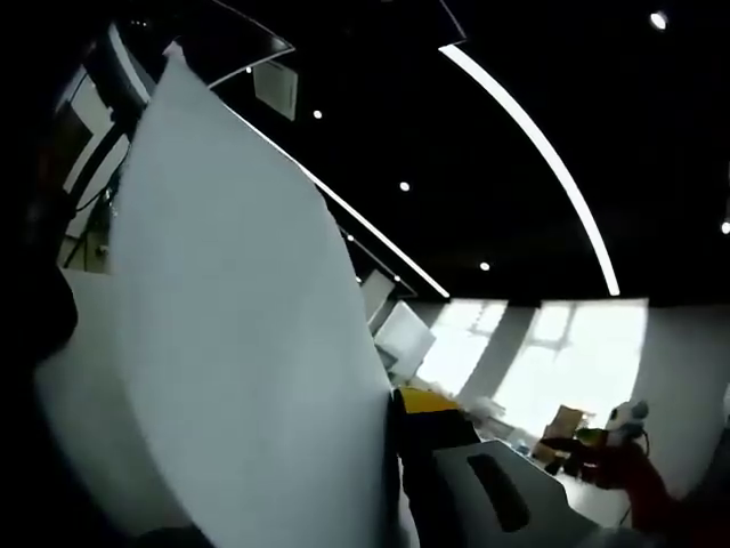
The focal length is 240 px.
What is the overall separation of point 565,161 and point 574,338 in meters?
2.11

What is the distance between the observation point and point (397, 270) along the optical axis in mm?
5958

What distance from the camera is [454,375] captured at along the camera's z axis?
3566 millimetres

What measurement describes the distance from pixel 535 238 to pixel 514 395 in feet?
6.46

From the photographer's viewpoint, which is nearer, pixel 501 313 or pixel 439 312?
pixel 501 313

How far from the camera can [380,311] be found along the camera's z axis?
6456 mm

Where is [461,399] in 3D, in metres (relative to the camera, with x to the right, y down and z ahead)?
(1.084, 1.798, 3.047)

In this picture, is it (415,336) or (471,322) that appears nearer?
(415,336)

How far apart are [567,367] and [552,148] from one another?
92.07 inches

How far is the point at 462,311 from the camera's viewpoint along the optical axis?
456.5 centimetres

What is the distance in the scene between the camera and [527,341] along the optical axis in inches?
111.88

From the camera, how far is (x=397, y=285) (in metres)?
6.70

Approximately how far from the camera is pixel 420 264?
486.3 centimetres

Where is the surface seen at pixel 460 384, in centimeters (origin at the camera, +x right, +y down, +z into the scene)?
(113.7, 168.5, 333.1)

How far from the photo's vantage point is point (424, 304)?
5.99 m

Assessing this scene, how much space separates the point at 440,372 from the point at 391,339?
2171 millimetres

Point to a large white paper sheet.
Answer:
[228, 341]
